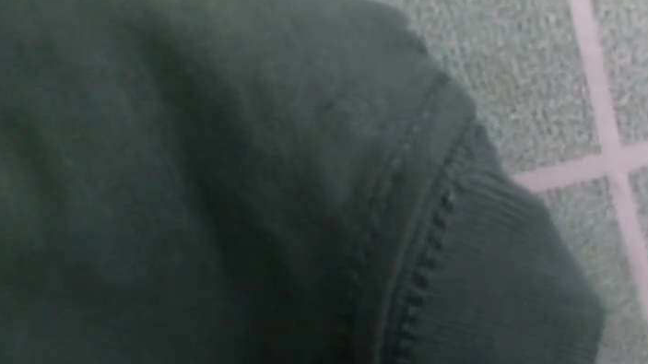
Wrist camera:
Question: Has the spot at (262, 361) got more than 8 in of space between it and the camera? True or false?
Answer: false

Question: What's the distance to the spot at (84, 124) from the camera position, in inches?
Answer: 4.3

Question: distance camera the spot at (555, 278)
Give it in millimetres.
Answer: 108

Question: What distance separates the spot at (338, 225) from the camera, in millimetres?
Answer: 105

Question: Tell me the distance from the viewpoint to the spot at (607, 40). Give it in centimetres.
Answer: 11.1

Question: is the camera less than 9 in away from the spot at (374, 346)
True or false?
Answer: true

